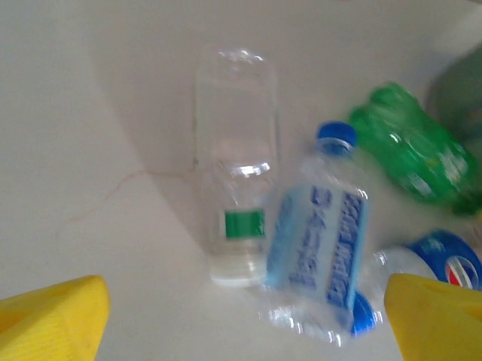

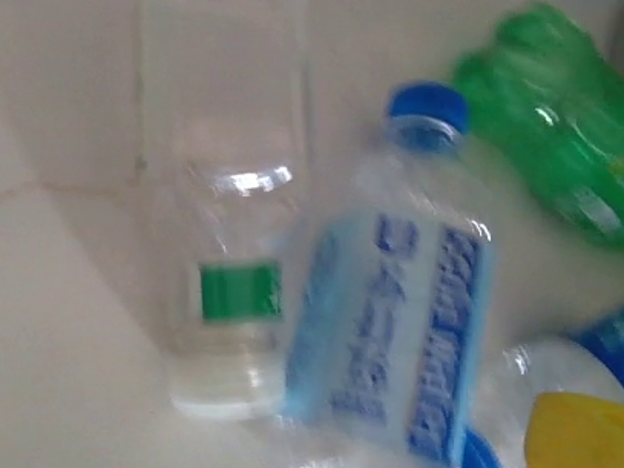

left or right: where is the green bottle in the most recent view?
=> right
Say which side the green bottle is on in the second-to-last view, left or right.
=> right
